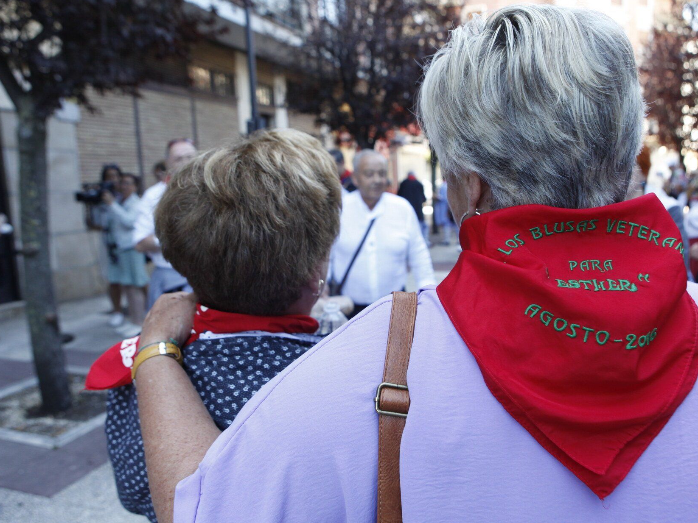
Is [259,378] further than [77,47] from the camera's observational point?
No

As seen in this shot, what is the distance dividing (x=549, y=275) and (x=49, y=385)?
4518 mm

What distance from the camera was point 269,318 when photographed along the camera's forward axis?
1.35 meters

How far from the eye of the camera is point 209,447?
0.95 metres

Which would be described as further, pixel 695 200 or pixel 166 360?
pixel 695 200

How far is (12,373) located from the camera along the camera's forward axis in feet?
18.2

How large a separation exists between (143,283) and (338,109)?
619cm

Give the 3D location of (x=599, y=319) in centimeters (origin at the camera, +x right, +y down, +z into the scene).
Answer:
(33, 8, 71)

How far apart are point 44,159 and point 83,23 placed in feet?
3.57

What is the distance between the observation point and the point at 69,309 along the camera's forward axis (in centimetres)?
849

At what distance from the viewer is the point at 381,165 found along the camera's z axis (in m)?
4.17

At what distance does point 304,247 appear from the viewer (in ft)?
4.38

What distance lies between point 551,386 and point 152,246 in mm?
3791

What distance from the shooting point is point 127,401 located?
4.82 ft

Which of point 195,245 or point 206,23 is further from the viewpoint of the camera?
point 206,23

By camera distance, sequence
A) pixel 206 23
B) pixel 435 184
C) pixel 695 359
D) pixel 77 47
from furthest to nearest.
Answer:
pixel 435 184
pixel 206 23
pixel 77 47
pixel 695 359

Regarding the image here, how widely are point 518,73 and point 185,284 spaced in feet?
11.7

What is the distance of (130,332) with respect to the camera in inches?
275

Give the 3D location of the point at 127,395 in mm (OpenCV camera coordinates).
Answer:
(-585, 355, 1472)

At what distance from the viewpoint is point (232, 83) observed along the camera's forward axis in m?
13.5

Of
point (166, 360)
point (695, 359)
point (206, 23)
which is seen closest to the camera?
point (695, 359)

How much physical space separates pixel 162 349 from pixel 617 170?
972 millimetres

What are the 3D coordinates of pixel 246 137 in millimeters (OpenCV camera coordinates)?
(-265, -320, 1439)
